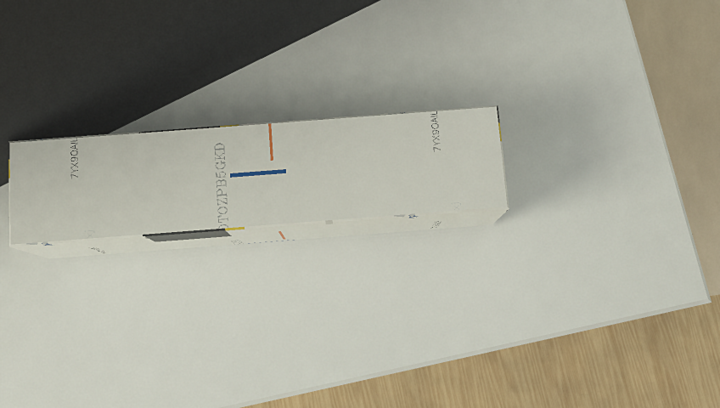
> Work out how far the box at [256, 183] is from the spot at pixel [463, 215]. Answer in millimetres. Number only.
83
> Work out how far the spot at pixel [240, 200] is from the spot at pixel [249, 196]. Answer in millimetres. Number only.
4
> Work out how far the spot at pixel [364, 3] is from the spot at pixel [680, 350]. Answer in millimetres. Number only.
859
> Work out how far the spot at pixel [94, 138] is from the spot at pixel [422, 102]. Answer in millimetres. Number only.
144
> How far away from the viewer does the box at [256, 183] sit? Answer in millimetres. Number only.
332
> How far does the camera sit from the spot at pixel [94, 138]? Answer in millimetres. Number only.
335
